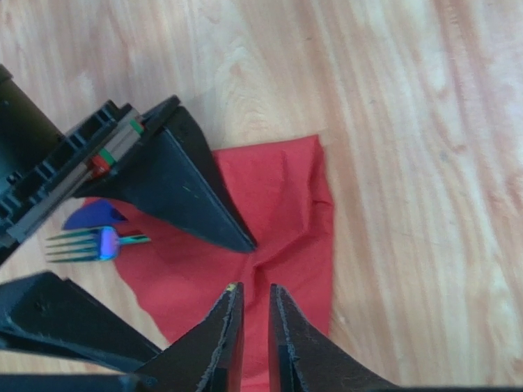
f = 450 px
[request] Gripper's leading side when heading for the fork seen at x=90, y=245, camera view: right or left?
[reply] left
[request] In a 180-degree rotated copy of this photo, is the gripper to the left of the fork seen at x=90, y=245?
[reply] yes
